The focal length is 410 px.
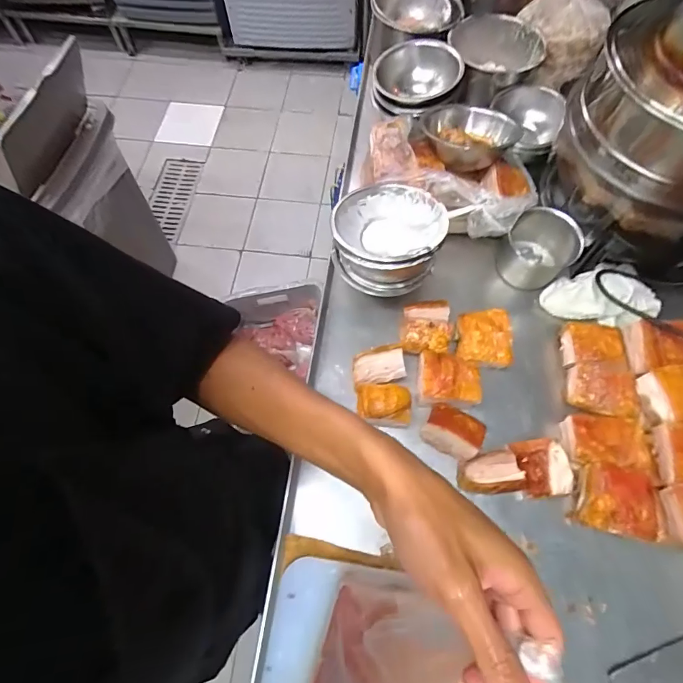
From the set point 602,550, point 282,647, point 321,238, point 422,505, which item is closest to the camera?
point 422,505

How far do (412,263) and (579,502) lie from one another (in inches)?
16.23

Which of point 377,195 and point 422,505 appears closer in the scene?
point 422,505

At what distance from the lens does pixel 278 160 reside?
2.054 metres

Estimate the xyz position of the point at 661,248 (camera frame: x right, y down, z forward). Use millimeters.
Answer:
(539, -157, 688)

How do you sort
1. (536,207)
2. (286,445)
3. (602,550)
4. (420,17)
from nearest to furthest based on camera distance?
(286,445) < (602,550) < (536,207) < (420,17)

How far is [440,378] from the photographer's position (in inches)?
24.01

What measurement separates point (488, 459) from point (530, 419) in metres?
0.119

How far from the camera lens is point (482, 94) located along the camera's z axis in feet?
2.774

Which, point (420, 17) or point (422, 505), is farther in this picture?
point (420, 17)

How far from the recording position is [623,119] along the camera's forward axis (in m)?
0.587

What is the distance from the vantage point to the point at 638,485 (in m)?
0.549

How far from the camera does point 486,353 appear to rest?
2.059 ft

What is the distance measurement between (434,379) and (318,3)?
2.200 metres

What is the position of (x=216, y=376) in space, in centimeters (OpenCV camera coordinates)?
(-10.3, 2.9, 33.8)

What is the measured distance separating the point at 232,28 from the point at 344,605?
267.3 cm

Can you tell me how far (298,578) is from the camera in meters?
0.527

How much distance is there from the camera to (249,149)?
6.849 feet

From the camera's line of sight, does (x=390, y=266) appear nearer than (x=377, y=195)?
Yes

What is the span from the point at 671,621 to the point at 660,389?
0.298 metres

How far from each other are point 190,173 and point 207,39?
86.9 cm

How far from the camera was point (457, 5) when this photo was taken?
2.844 feet

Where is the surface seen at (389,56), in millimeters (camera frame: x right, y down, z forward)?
(97, -572, 819)
